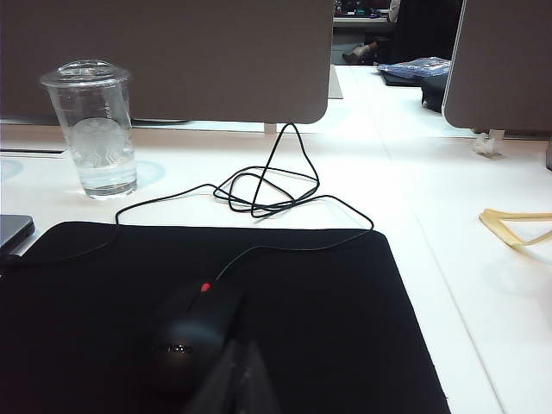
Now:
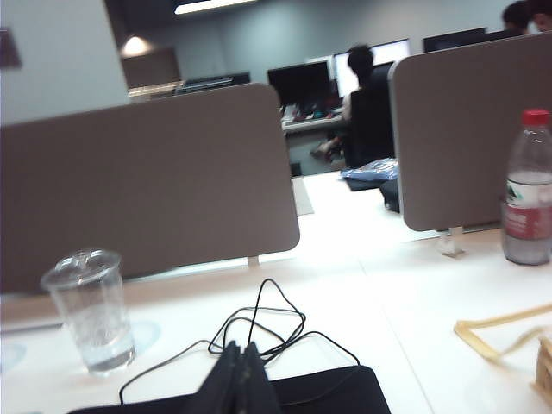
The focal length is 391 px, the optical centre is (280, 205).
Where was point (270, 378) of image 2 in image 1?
[274, 226]
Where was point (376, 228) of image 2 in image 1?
[408, 120]
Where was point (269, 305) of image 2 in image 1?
[282, 168]
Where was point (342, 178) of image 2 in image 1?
[378, 72]
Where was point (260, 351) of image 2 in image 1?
[266, 203]
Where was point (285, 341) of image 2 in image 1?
[294, 199]
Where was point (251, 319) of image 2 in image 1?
[260, 176]
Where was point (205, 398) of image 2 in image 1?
on the gripper
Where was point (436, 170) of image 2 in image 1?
[498, 56]
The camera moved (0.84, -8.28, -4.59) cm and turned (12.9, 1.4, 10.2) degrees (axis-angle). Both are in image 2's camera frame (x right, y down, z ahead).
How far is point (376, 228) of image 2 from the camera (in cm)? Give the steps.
In image 1: (408, 120)
Lens distortion: small
Without the rotation = (408, 120) rotated by (-12.9, -1.4, -10.2) degrees = (385, 190)
Disparity in y = 190 - 228 = -38 px
Pixels from centre = 190 - 205 = -15 px
Depth = (focal length * move down - pixels from centre * move ahead) / disparity = (391 * (-8.28) - (-15) * (-4.59)) / (-38) = (-3237.48 - 68.85) / (-38) = -3306.33 / (-38) = 87.0 cm
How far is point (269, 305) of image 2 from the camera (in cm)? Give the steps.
In image 1: (282, 168)
Lens distortion: small
Without the rotation = (282, 168) rotated by (-12.9, -1.4, -10.2) degrees = (274, 257)
Disparity in y = 257 - 305 = -48 px
Pixels from centre = 257 - 205 = 52 px
Depth = (focal length * move down - pixels from centre * move ahead) / disparity = (391 * (-8.28) - 52 * (-4.59)) / (-48) = (-3237.48 - (-238.68)) / (-48) = -2998.8 / (-48) = 62.5 cm
